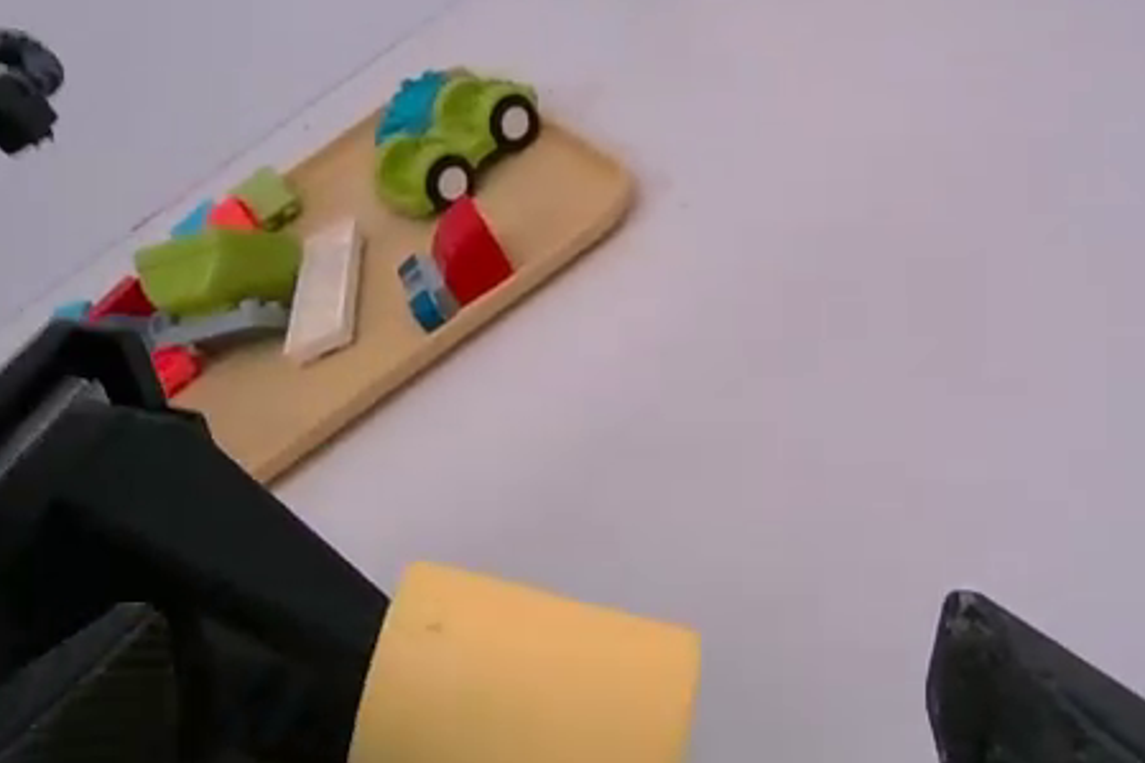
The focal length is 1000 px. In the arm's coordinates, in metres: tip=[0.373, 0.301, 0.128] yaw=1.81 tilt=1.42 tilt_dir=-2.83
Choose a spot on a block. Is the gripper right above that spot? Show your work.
Block: pixel (526, 720)
Spot straight below the gripper: (562, 671)
Gap right in the image: about -0.005 m
Gap up in the image: about -0.004 m
Image right, in the arm's axes = (cos(yaw), sin(yaw)) = (cos(1.81), sin(1.81)) = (-0.237, 0.972)
Image up, in the arm's axes = (-sin(yaw), cos(yaw)) = (-0.972, -0.237)
Move = gap right * image right + gap up * image up = -0.005 * (-0.237, 0.972) + (-0.004) * (-0.972, -0.237) = (0.005, -0.004) m
Goal = tip + move = (0.373, 0.301) + (0.005, -0.004) = (0.378, 0.297) m
Distance to move = sqrt(0.005^2 + (-0.004)^2) = 0.006 m
Lined up (within 0.02 m)? 0.006 < 0.02, so yes
